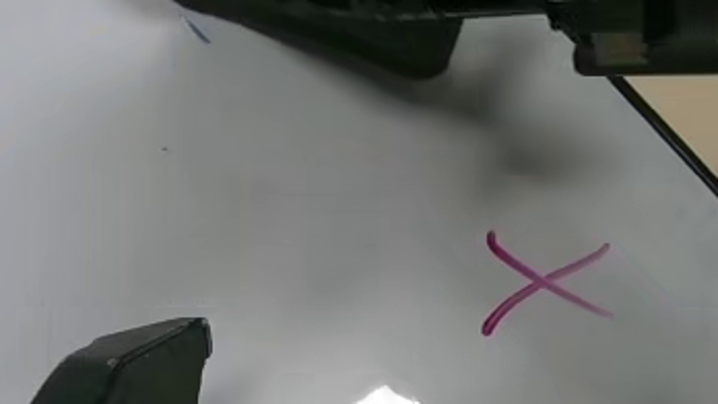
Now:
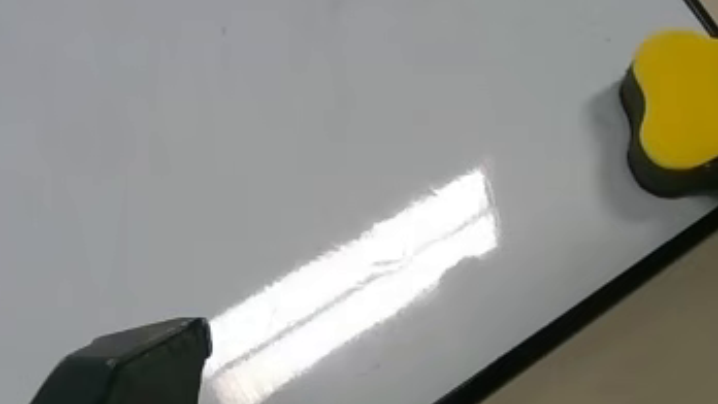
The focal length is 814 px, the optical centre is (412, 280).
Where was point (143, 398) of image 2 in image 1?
on the gripper
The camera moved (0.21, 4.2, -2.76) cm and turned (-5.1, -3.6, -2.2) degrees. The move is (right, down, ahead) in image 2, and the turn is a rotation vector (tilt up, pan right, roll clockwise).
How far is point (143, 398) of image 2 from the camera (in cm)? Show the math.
In image 1: it moves with the camera, so can't triangulate
Depth by eye ≈ 8.1 cm
